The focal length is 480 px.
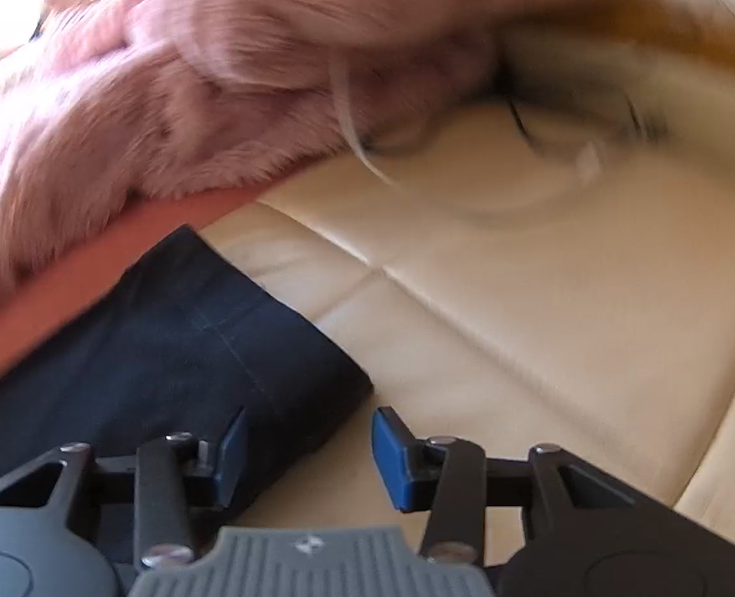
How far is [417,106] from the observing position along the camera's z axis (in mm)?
374

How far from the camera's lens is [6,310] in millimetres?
328

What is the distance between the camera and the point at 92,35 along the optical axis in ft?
3.42

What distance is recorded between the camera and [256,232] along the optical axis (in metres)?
0.32

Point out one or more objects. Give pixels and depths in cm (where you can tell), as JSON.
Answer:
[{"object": "pants", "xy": [202, 359]}, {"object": "cream mattress", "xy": [543, 320], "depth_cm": 21.2}]

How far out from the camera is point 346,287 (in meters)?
0.26

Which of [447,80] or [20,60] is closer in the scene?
[447,80]

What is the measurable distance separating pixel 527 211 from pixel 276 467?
19.7cm

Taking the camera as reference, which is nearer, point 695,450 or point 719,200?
point 695,450

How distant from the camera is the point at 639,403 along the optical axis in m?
0.17

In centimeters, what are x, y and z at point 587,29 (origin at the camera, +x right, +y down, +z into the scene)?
(18.7, -21.8, 32.3)

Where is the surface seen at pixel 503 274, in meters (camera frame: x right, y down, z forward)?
(0.069, -0.012, 0.238)

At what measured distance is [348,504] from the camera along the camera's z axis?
168mm

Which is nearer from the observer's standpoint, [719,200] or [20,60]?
[719,200]

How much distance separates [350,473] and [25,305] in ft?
1.04

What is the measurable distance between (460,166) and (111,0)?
3.880ft

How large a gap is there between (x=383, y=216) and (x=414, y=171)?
51 mm

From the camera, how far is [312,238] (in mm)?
297
